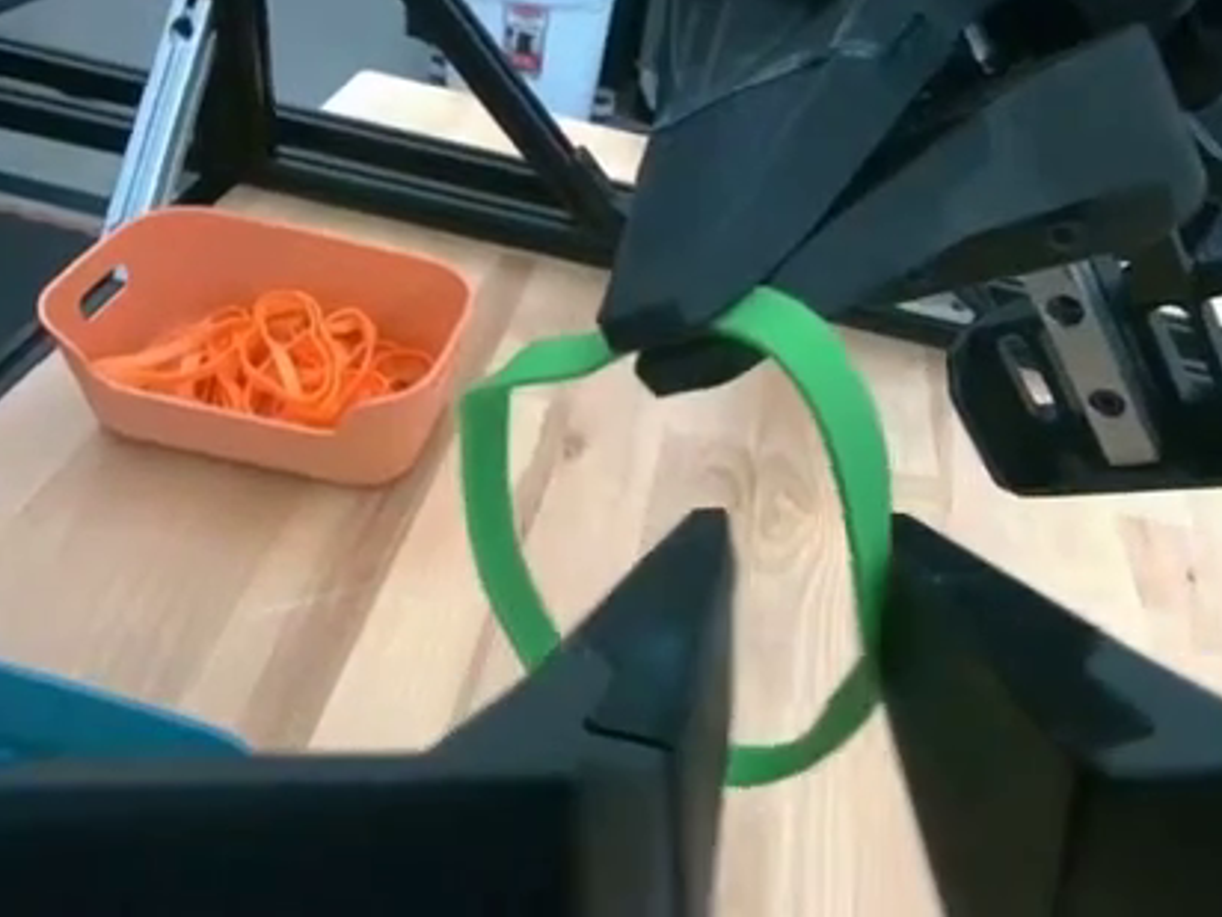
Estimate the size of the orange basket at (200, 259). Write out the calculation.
Physical span ≈ 15.9 cm
Opposite edges: (43, 295), (449, 384)
Span in pixels = √((449 - 43)² + (384 - 295)²) = 416 px
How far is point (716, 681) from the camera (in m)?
0.084
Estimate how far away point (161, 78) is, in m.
0.487
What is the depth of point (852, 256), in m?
0.104
